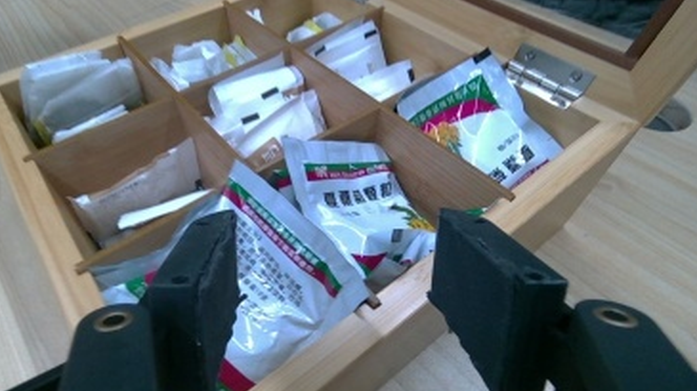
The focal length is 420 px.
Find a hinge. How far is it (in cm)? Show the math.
Pixel: (541, 73)
Edge pixels: (514, 59), (580, 93)
Apparent span = sqrt((580 - 514)^2 + (93 - 59)^2) = 74 px
True span: about 3.5 cm
Depth = focal length * true span / apparent span = 420 * 3.5 / 74 = 19.9 cm
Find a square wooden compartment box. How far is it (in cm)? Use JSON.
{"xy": [445, 20], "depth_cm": 23.3}
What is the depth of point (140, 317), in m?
0.066
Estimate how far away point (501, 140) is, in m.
0.196
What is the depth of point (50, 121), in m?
0.216
